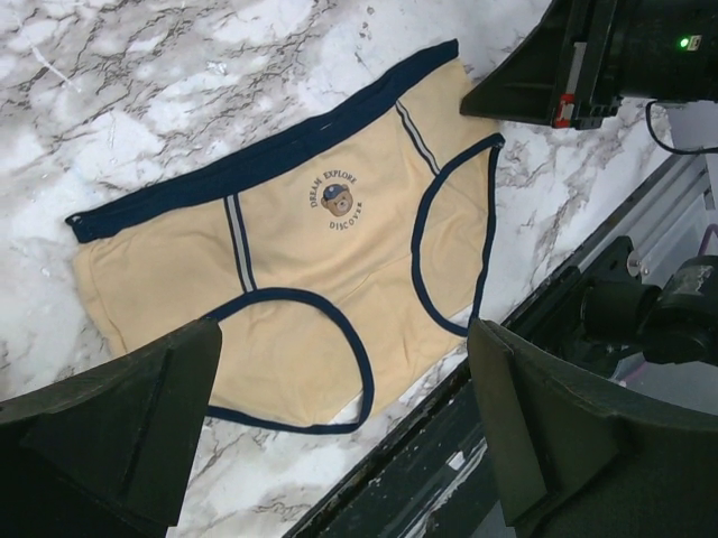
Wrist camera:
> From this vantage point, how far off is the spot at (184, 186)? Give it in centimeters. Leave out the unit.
25
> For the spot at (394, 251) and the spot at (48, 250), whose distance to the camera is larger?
spot at (394, 251)
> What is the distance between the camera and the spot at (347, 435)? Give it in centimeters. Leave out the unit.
32
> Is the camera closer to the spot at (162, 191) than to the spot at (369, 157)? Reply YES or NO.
YES.
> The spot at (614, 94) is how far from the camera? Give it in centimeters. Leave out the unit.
27
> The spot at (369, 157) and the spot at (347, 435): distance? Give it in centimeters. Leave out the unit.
20
